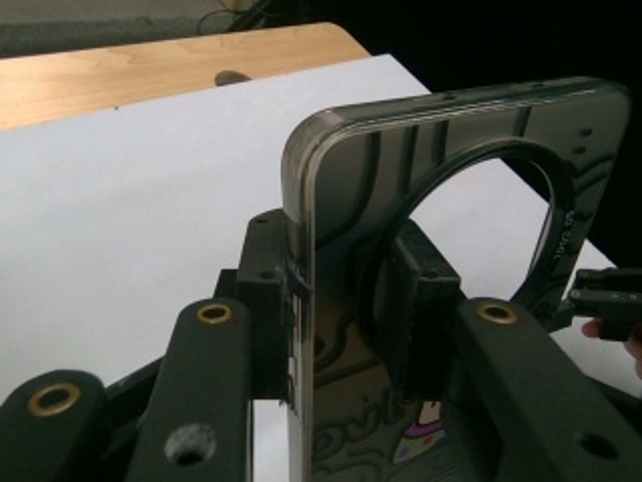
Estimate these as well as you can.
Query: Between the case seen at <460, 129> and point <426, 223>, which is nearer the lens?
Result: the case seen at <460, 129>
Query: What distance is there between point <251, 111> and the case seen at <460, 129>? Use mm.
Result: 369 mm
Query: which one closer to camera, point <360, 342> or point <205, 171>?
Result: point <360, 342>
